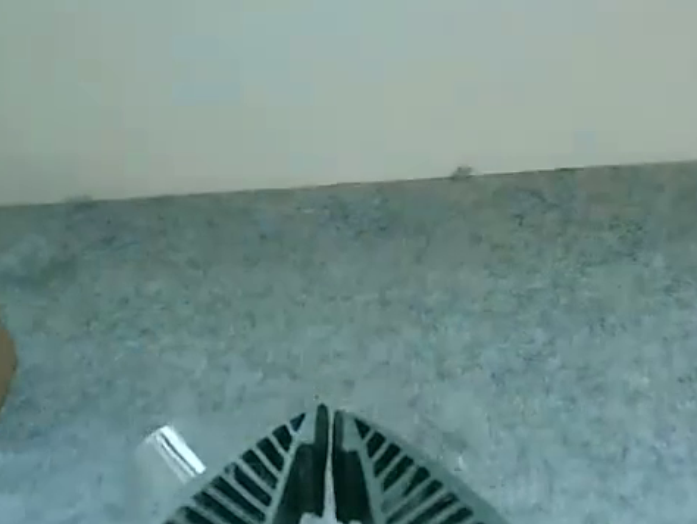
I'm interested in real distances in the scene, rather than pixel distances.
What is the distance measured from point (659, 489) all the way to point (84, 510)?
222 mm

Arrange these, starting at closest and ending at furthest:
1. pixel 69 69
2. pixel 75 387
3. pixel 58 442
pixel 58 442
pixel 75 387
pixel 69 69

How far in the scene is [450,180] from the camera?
0.478 metres

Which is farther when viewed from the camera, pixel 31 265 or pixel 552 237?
pixel 31 265

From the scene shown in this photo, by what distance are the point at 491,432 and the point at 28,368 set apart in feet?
0.805

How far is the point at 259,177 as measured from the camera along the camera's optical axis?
0.457 meters

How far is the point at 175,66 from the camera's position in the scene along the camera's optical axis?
1.387 feet

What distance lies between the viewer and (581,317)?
0.324 metres

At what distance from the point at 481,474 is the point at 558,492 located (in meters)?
0.029

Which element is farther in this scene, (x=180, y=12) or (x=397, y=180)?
(x=397, y=180)

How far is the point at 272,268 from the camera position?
1.348ft

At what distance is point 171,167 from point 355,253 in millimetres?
147

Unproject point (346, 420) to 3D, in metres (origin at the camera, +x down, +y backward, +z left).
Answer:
(0.030, -0.124, 0.000)

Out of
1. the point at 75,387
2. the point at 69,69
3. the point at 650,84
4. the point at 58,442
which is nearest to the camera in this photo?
the point at 58,442

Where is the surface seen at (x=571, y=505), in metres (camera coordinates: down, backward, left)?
(0.088, -0.232, -0.080)

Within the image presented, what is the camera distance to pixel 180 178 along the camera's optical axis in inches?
18.31

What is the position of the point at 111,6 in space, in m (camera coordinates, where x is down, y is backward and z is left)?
(-0.150, -0.408, 0.140)

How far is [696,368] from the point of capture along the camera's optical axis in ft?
0.923

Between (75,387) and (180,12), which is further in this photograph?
(180,12)

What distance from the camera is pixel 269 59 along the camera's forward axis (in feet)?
1.354

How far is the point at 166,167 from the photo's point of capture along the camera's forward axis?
461 mm

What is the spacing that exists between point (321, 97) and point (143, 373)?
0.652ft

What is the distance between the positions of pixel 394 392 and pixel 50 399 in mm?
171
